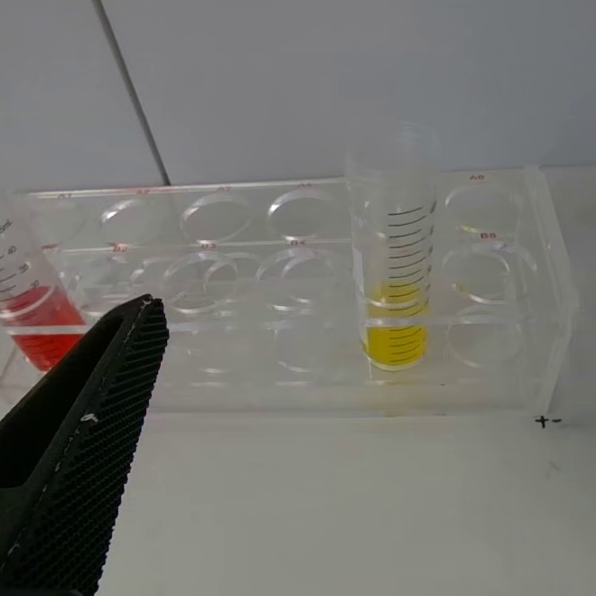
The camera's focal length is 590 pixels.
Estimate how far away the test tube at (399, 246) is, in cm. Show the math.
Physical span: about 2.7 cm
Endpoints: (352, 246), (432, 246)
Span in pixels = 432 - 352 = 80 px
Depth = focal length * physical span / span in pixels = 590 * 2.7 / 80 = 19.9 cm
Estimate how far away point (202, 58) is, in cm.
31.3
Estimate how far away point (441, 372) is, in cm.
25.9
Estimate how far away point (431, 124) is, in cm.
34.0
